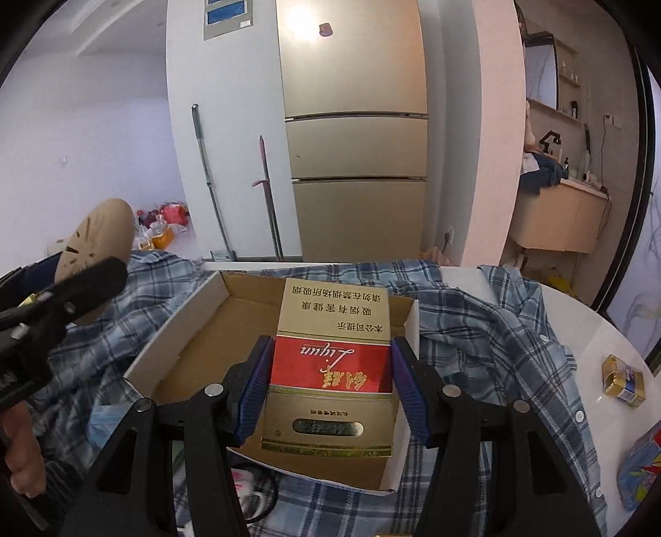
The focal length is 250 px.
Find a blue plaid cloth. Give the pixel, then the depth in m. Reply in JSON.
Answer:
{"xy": [496, 322], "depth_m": 0.204}

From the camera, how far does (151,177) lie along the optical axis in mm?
2355

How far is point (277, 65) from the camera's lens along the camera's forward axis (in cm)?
103.0

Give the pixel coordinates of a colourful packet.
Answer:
[640, 467]

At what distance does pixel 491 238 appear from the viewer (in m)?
1.05

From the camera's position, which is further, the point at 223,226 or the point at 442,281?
the point at 223,226

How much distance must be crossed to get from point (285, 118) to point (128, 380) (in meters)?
0.93

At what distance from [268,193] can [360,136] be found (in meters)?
0.54

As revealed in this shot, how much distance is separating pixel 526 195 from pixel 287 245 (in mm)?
1473

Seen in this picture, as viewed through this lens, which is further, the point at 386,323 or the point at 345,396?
the point at 386,323

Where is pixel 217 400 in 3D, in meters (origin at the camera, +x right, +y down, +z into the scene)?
(-0.036, 0.040, 0.070)

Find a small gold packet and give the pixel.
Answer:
(623, 381)

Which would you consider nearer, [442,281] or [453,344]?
[453,344]

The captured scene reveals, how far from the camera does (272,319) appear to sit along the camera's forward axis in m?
0.29

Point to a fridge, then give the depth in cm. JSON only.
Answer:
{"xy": [355, 124], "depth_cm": 78.9}

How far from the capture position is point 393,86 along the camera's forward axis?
0.69 meters

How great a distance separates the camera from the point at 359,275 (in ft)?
1.16

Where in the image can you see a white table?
(599, 343)

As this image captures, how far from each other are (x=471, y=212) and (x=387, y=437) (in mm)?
1156

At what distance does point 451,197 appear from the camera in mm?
1230

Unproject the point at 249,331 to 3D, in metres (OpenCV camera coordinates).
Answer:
(-0.090, 0.063, 0.271)

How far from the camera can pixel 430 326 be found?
26.0 cm
